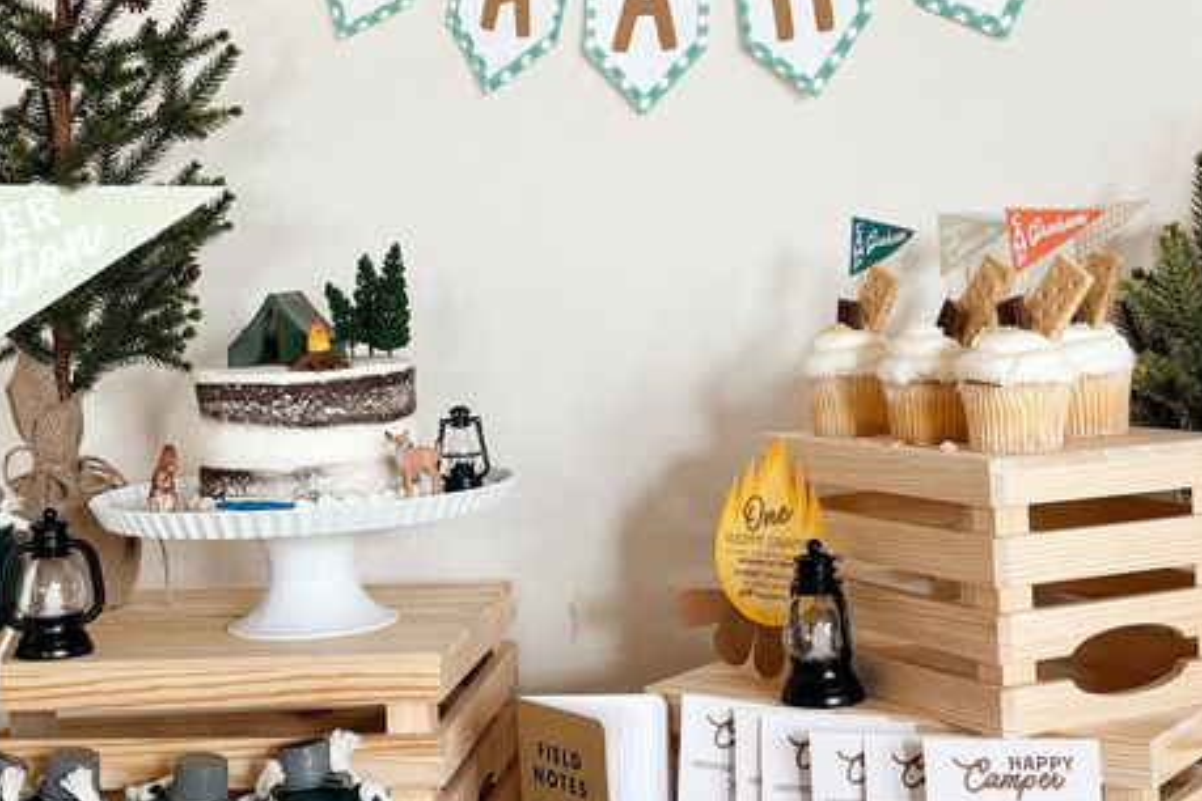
Estimate the distance that separates the white cake stand located at [302, 551] and the wooden crate located at [231, 713]. Answer: 12 cm
Quick one: depth of the white cake stand located at [302, 551]? Answer: 199 cm
What distance separates the spot at pixel [32, 155] from the spot at pixel [669, 66]? Answer: 48 cm
Estimate the camera's range to the wooden crate located at [231, 713]. Answer: 197 cm
Along the viewing direction, how far away is the spot at pixel [32, 155]? Answer: 206 cm
